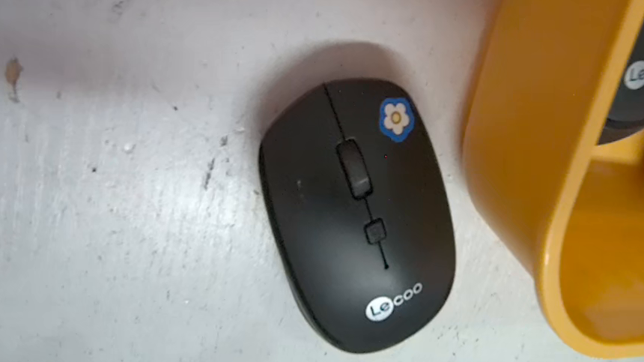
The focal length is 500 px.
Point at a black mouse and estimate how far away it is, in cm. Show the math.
Location: (356, 198)
Edges: (320, 86), (400, 340)
Size in the image = √((400 − 320)² + (340 − 86)²) = 266 px
Real size ≈ 8.6 cm
Depth = focal length × real size ÷ size in the image = 500 × 8.6 ÷ 266 = 16.2 cm
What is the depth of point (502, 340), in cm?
24.4
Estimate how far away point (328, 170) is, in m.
0.150
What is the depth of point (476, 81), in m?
0.184
